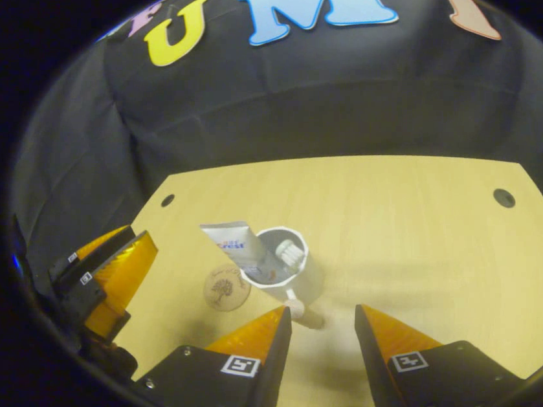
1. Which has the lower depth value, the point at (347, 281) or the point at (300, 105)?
point at (347, 281)
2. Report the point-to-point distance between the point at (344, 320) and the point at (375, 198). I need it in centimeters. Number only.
23.8
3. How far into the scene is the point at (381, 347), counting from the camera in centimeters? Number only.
6.8
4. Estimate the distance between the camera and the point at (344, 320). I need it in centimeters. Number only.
20.7
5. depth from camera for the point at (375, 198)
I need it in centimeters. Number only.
34.0
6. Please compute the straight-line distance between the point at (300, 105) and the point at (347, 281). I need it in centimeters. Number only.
43.5
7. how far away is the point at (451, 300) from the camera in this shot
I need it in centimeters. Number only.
16.6
